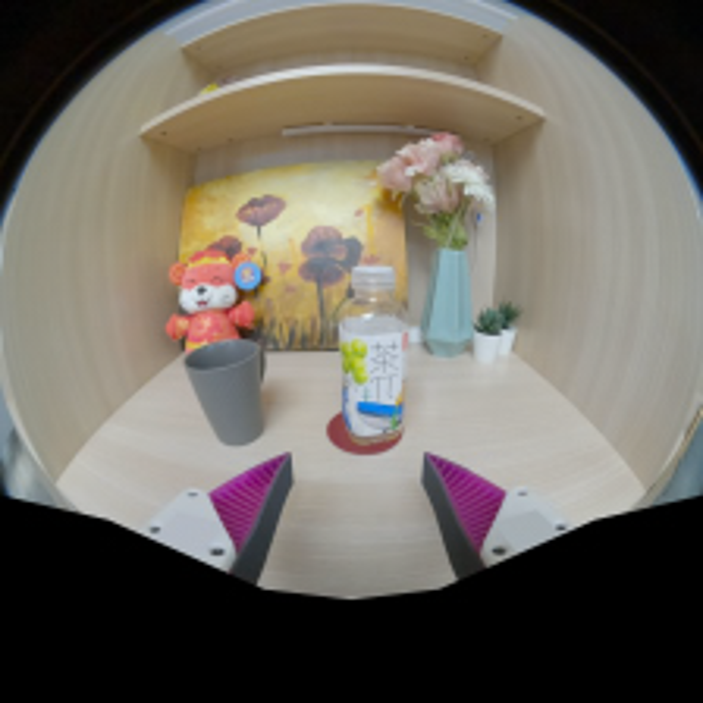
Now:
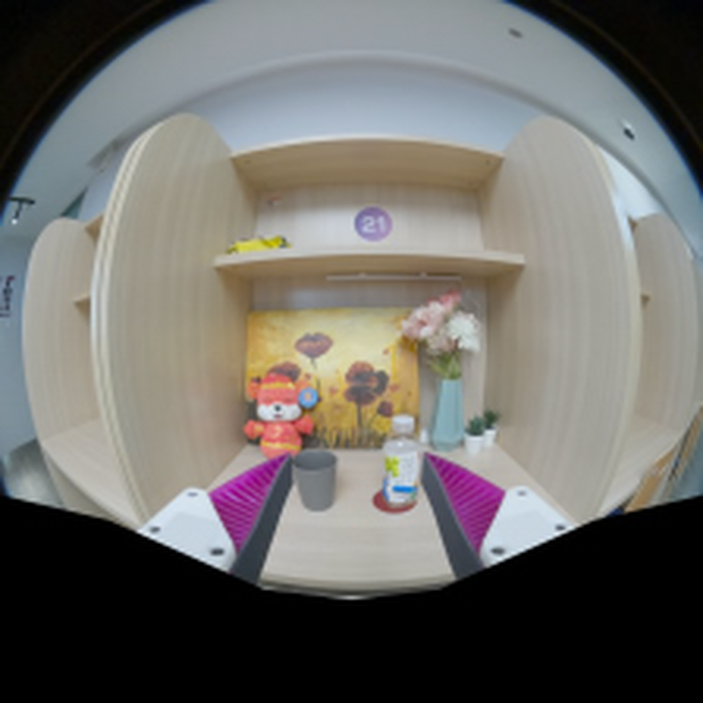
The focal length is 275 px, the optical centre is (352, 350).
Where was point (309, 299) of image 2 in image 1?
[259, 162]
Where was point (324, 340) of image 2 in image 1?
[274, 203]
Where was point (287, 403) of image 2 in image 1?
[216, 284]
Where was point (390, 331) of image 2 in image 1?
[365, 187]
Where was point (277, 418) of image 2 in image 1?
[203, 306]
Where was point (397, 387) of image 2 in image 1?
[374, 261]
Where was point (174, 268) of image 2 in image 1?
[85, 139]
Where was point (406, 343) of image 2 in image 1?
[387, 201]
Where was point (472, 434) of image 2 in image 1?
[484, 332]
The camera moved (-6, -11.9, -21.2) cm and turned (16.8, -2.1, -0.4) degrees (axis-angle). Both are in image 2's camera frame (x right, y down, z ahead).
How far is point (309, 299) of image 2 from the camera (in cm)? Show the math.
Same point in image 1: (259, 162)
Lens distortion: too large to triangulate
Depth by eye ≈ 82.4 cm
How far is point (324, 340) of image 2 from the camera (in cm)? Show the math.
Same point in image 1: (274, 203)
Lens distortion: too large to triangulate
Depth by eye ≈ 77.6 cm
